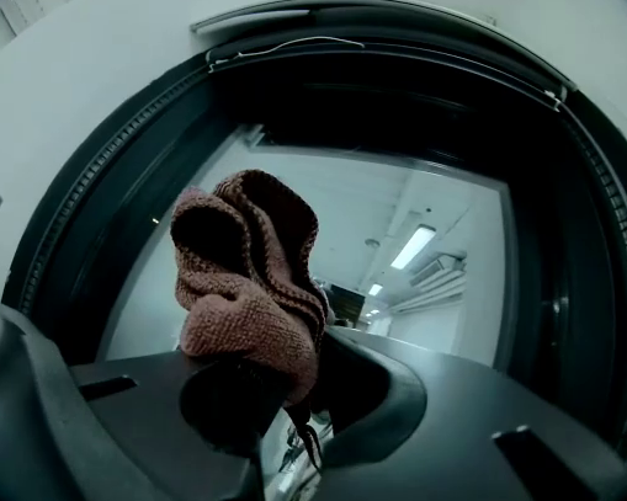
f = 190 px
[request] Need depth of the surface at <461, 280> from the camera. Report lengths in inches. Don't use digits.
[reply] eighty-seven inches
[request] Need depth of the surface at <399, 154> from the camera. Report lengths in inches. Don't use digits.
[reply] fourteen inches
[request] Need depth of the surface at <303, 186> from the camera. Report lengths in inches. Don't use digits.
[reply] ninety-four inches
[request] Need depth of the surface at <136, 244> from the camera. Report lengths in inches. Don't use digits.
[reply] twelve inches
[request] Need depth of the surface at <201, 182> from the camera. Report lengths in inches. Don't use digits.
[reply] sixteen inches
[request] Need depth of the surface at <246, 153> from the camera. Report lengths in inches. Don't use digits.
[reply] twenty inches
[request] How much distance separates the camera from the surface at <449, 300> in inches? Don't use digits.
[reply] one hundred six inches
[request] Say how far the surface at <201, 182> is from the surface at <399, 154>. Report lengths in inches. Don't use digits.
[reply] nineteen inches
